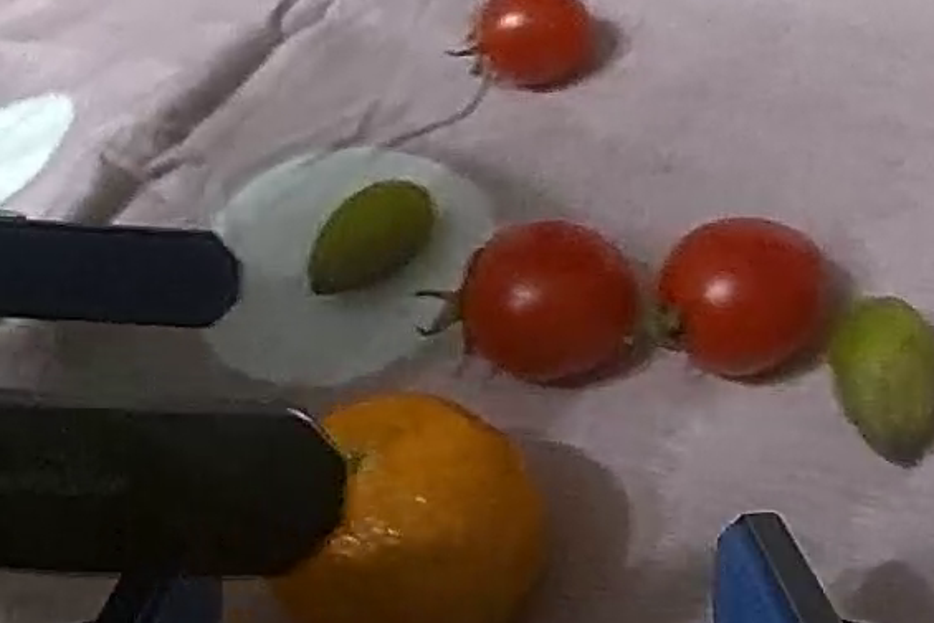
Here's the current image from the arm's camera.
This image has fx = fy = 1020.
Which direction, left or right, is a sideways-moving arm going if it passes over the orange at x=428, y=567 before the tomato at x=741, y=283?
Right.
Supposing the image were spun a quarter turn four times, would the tomato at x=741, y=283 lie to the left or right of the green oval fruit at x=382, y=223?
Right.
Counting pixel rows from the top of the image, which of the tomato at x=741, y=283 or the orange at x=428, y=567 has the lower row index?
The tomato.
Moving the orange at x=428, y=567 and the green oval fruit at x=382, y=223 only sideways so that one eclipses the other as seen from the camera, which gets eclipsed, the orange at x=428, y=567 or the green oval fruit at x=382, y=223?
The green oval fruit.
Trimming the image upward from its lower edge, which of the orange at x=428, y=567 or the green oval fruit at x=382, y=223 is the first to be trimmed off?
The orange.
